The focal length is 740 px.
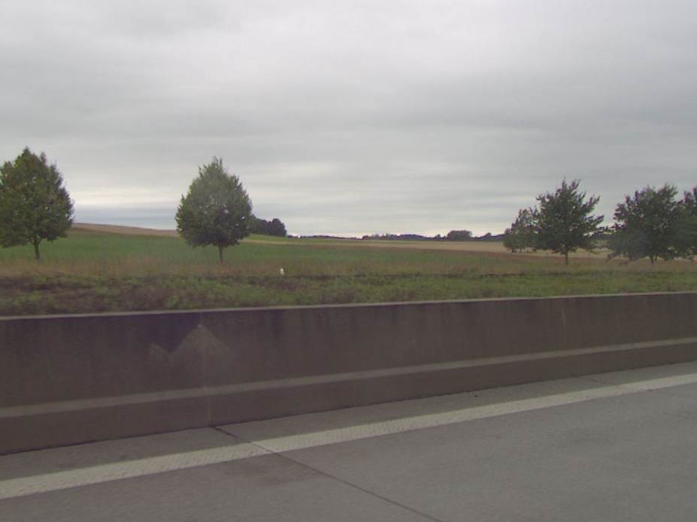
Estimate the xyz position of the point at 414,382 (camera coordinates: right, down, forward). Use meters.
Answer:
(0.62, 1.14, 7.60)

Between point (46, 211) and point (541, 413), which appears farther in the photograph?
point (46, 211)

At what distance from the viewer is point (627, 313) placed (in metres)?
10.4

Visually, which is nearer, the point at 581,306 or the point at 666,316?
the point at 581,306

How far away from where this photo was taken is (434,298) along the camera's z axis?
803 centimetres

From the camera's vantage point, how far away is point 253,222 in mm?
44959

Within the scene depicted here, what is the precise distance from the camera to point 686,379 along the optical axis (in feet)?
30.0

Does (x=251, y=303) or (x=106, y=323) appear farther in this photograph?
(x=251, y=303)

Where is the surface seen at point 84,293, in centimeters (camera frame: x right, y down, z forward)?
(-236, 29, 640)

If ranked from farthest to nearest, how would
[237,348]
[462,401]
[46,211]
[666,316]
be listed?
1. [46,211]
2. [666,316]
3. [462,401]
4. [237,348]

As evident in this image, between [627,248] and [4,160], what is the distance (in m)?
59.3

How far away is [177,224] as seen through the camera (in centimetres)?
4359

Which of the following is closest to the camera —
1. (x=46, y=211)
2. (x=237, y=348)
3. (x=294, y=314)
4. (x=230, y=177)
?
(x=237, y=348)

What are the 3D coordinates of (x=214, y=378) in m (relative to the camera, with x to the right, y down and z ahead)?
(-1.12, 0.93, 6.09)

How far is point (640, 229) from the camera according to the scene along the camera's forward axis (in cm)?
7513

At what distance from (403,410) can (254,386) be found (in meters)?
1.39

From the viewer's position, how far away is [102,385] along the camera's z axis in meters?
5.39

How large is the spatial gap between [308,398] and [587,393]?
9.80 feet

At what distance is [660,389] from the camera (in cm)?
832

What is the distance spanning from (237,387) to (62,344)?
153 cm

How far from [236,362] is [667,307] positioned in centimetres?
716

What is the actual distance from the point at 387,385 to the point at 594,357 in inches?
138

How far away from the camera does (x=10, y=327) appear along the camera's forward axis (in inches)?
196
